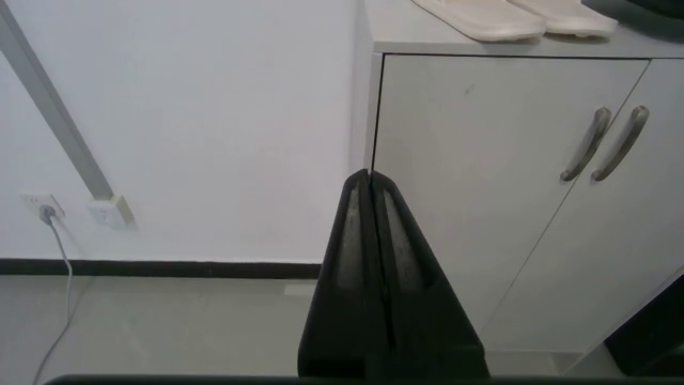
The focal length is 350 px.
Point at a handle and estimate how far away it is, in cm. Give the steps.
Pixel: (639, 112)
Edges: (598, 181), (645, 107)
Apparent span = √((645 − 598)² + (181 − 107)²) = 88 px
True span ≈ 9.4 cm
Depth = focal length × true span / apparent span = 350 × 9.4 / 88 = 37.4 cm
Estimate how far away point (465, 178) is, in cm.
41.2
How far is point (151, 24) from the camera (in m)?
0.566
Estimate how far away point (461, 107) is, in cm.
35.0
